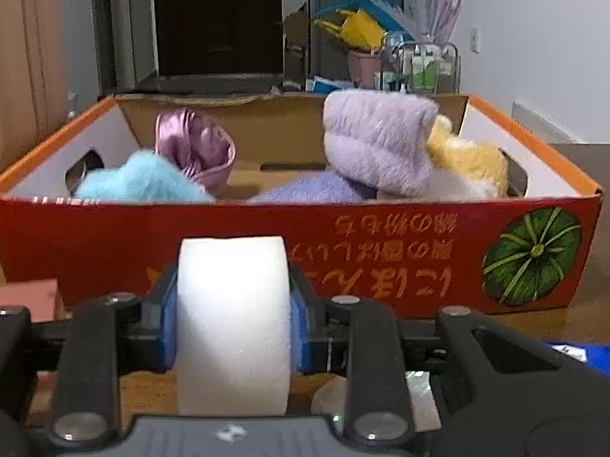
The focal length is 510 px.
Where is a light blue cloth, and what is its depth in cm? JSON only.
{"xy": [145, 180], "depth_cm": 24.1}
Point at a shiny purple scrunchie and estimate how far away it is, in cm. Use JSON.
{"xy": [187, 139], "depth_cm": 37.5}
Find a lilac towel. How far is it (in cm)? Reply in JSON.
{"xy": [374, 133], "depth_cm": 27.6}
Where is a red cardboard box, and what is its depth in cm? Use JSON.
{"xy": [515, 254], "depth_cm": 22.9}
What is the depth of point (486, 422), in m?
0.05
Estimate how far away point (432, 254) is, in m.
0.23
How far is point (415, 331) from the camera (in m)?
0.09
